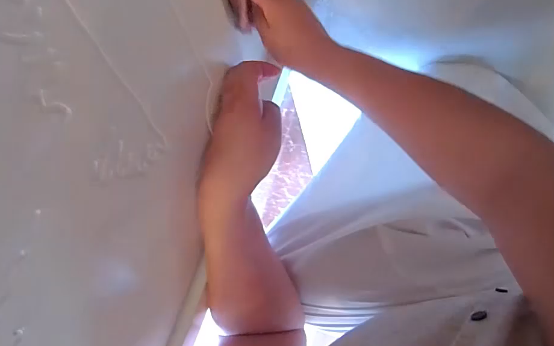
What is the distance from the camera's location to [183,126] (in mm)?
303

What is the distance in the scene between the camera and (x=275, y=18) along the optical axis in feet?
1.106

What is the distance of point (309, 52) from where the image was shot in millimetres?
335

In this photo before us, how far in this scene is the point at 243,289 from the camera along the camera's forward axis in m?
0.345

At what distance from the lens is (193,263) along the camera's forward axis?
1.182ft

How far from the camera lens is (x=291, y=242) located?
0.417 metres

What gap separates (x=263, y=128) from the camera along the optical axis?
315mm

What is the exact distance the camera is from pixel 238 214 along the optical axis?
0.324 metres

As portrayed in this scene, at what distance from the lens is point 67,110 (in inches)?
7.19
